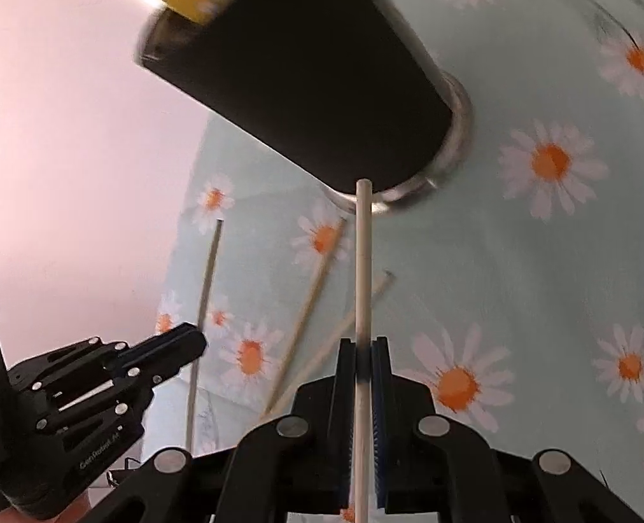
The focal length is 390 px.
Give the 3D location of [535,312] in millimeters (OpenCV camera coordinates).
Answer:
(105, 26, 172)

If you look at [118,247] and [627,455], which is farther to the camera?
[118,247]

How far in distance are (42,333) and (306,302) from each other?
4.483ft

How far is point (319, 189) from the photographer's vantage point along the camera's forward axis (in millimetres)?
282

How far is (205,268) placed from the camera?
13.29 inches

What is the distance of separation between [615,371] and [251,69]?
20.7 cm

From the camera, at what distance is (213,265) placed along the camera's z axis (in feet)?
1.103

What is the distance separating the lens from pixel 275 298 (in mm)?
282

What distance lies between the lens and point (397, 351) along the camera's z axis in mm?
214

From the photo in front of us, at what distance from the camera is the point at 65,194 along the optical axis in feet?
3.862

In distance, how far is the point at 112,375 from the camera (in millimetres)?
190

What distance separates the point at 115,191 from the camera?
133.8 centimetres

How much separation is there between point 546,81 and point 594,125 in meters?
0.044

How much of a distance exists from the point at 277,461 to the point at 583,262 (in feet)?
0.557

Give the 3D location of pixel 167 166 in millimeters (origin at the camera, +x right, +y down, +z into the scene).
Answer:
(-652, -390, 1508)

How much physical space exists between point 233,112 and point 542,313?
176 mm

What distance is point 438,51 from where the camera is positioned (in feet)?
0.811

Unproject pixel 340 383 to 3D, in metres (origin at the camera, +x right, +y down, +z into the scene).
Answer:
(0.004, 0.031, 0.097)

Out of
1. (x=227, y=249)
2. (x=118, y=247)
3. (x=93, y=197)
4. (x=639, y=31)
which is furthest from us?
(x=118, y=247)

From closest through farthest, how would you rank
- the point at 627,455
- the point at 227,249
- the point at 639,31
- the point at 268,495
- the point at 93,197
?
the point at 268,495, the point at 627,455, the point at 639,31, the point at 227,249, the point at 93,197

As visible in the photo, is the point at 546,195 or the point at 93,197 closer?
the point at 546,195

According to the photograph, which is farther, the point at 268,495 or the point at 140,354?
the point at 140,354

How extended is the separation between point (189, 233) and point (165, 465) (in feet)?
1.088
